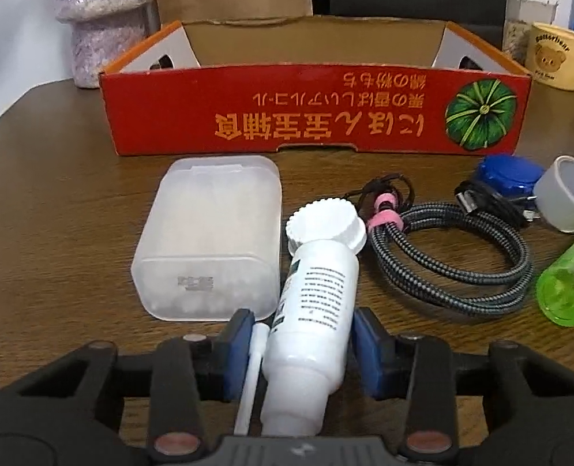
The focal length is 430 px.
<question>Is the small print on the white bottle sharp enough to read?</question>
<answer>No, the small print is too blurry to make out clearly.</answer>
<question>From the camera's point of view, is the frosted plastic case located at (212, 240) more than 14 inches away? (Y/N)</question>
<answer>N</answer>
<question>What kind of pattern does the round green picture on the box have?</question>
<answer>It has stripes that fan out from the center, alternating darker and lighter green.</answer>
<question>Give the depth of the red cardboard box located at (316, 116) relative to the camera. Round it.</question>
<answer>12 inches</answer>
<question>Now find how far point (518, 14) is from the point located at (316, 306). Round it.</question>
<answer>23 inches</answer>
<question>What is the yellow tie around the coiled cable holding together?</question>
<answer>The tie is pink rather than yellow, and it holds the loops of the braided cable together.</answer>
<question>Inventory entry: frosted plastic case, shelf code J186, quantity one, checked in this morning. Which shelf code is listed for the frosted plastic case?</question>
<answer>Shelf code J186</answer>
